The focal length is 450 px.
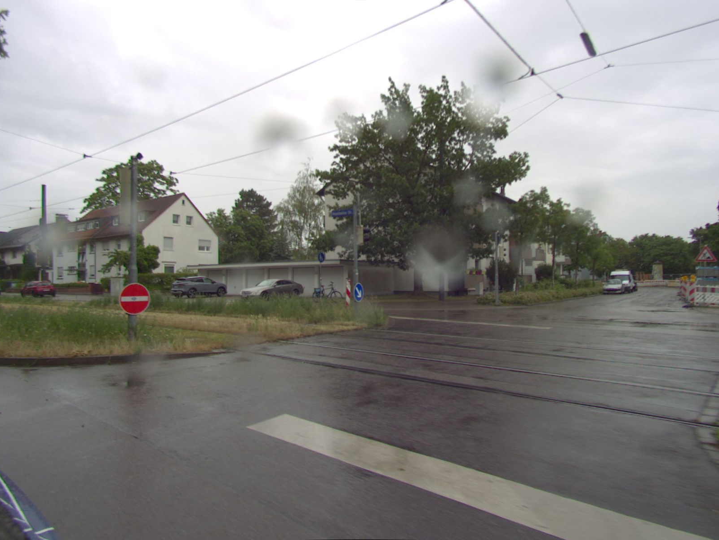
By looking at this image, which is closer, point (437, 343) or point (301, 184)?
point (437, 343)

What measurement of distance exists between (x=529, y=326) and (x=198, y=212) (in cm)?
4708

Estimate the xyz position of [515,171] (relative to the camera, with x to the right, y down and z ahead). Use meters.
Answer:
(8.34, -5.11, 23.88)

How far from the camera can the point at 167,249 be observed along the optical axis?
49.5 m

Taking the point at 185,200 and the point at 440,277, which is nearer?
the point at 440,277

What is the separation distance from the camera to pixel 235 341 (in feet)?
33.3

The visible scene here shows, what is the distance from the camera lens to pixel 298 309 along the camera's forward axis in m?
17.4

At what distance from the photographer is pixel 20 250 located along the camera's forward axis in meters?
65.8

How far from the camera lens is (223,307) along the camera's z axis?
1812cm

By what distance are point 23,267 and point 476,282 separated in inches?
2533

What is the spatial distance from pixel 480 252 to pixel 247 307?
740 inches

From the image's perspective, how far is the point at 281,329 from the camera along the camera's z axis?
13.0 metres

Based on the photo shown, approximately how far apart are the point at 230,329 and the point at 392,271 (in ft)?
75.8

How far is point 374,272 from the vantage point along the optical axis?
3345 centimetres

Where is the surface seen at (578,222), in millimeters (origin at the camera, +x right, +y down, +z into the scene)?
(15926, -3317, 32397)

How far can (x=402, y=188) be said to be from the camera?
24.2 metres

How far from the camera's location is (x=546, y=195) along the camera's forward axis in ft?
83.4

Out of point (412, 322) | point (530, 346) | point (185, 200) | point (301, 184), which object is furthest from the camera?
point (301, 184)

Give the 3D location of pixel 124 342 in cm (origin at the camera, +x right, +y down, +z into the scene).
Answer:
(-505, 151, 968)

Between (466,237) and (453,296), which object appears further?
(453,296)

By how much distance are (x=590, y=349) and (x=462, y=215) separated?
79.5ft

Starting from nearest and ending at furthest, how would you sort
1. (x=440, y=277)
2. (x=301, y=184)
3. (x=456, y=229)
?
(x=456, y=229), (x=440, y=277), (x=301, y=184)

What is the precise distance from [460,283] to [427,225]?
9564mm
